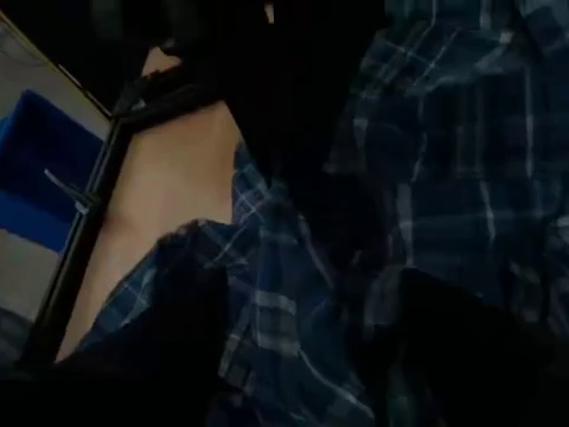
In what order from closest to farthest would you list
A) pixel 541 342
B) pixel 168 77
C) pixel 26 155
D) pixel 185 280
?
pixel 541 342, pixel 185 280, pixel 168 77, pixel 26 155

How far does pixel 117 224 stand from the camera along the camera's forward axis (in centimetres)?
39.4

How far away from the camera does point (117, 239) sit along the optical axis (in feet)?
1.257

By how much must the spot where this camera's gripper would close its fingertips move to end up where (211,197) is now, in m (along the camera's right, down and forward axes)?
(-0.076, -0.035, 0.245)

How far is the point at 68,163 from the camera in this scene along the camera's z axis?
1.372 metres

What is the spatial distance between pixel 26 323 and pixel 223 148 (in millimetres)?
245

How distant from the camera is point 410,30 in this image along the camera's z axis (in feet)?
0.854

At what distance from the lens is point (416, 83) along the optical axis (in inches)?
9.83

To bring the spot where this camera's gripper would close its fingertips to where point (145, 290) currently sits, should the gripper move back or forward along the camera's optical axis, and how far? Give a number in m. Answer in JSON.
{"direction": "forward", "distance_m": 0.094}

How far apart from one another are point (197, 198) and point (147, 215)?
0.061 meters

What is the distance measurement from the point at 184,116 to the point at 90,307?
0.233 meters

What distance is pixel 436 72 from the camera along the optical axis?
245 mm

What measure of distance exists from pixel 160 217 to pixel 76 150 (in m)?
1.271

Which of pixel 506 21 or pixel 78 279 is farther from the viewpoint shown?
pixel 78 279

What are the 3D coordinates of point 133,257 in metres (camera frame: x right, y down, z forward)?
(-0.143, 0.042, 0.358)

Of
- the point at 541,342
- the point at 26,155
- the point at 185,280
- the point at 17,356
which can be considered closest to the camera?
the point at 541,342

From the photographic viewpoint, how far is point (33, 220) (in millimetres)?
1200

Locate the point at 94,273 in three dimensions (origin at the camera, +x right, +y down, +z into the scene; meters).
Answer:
(-0.188, 0.059, 0.372)

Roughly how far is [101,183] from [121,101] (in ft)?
0.425

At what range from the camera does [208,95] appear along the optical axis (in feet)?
1.411

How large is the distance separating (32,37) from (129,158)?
91.0 cm

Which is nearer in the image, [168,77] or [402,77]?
[402,77]

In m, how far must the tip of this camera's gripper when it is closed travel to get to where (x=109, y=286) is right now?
0.301

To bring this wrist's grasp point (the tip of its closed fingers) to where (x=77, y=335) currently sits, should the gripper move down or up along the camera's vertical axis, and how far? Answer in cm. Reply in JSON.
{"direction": "down", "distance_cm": 8.8}

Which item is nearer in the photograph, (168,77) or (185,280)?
(185,280)

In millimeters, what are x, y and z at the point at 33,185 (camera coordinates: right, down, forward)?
(-804, -89, 1204)

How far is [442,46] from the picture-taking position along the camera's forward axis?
0.248 metres
